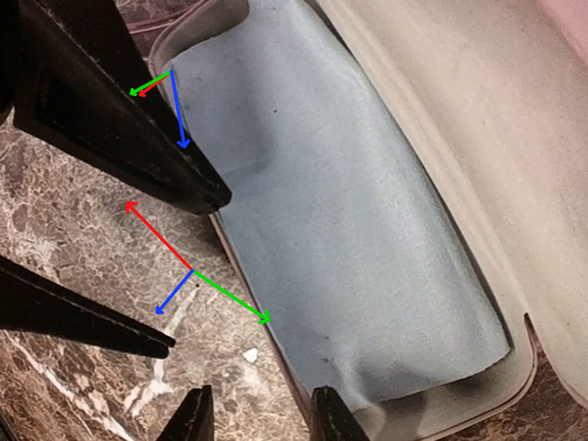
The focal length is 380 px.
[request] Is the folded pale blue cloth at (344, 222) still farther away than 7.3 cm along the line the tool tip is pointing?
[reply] No
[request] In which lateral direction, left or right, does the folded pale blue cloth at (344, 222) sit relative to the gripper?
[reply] Right
